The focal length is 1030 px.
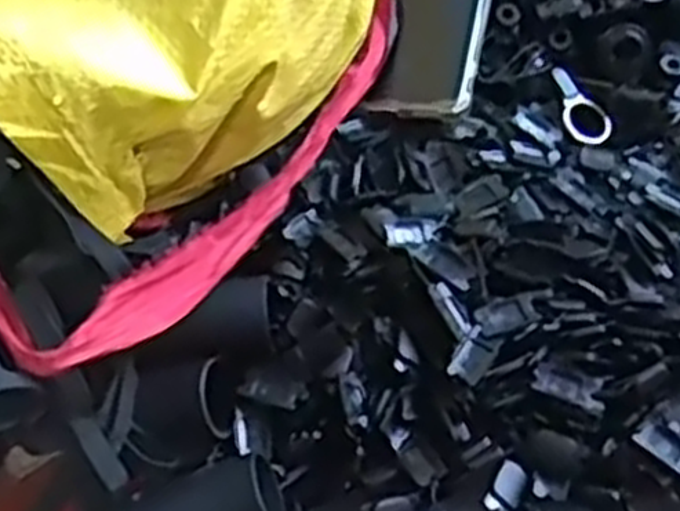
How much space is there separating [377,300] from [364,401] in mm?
42

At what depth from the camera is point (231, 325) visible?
401 millimetres

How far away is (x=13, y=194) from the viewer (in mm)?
354

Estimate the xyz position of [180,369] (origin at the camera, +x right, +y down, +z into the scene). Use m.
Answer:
(-0.062, 0.044, 0.401)

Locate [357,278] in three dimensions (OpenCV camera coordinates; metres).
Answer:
(0.007, 0.009, 0.423)

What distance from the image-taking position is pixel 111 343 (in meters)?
0.36

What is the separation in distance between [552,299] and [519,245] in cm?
2.8

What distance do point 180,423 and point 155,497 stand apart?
3.2cm

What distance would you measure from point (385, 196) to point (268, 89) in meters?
0.09

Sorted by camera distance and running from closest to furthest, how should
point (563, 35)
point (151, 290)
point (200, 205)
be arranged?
point (151, 290) < point (200, 205) < point (563, 35)

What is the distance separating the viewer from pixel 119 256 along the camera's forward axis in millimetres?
367

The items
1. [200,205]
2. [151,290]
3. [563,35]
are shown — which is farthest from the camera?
[563,35]

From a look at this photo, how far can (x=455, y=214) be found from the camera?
0.44 m

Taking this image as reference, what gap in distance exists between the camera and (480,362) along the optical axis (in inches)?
15.63

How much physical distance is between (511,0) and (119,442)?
292 mm

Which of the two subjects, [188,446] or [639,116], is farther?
[639,116]

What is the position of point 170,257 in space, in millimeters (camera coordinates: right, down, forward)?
(-65, 1, 397)

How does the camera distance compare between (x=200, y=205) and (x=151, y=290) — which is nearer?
(x=151, y=290)

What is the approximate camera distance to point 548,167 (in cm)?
46.8

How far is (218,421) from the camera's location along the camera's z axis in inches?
15.89

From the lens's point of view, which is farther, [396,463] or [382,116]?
[382,116]

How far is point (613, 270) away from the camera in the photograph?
1.363ft

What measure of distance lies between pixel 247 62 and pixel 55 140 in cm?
6.8
